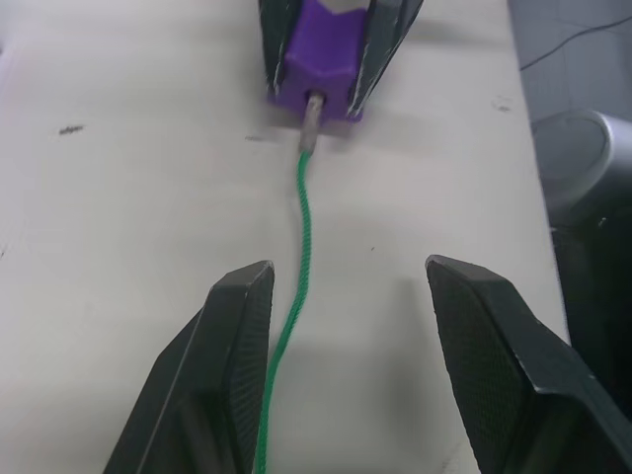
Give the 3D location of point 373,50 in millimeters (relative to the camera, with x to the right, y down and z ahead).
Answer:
(17, -53, 110)

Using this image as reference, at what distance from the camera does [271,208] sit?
122 mm

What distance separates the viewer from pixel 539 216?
5.15 inches

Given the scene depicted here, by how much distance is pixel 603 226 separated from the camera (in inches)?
10.82

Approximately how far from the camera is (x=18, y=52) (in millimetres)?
147

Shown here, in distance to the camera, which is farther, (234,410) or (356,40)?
(356,40)

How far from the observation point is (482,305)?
0.225ft

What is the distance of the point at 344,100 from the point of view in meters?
0.120

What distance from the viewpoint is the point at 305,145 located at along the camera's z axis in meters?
0.125

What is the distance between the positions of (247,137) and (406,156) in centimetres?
5.6

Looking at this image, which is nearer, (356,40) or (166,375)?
(166,375)

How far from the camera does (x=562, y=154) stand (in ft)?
0.948

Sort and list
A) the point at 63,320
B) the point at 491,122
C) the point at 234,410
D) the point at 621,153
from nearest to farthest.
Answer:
the point at 234,410, the point at 63,320, the point at 491,122, the point at 621,153

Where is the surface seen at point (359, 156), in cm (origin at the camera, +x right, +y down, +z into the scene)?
(1.6, -2.8, 13.7)

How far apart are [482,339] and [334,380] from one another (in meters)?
0.046

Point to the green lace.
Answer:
[305, 257]

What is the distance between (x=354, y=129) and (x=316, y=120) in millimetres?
23

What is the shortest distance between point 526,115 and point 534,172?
0.028 m
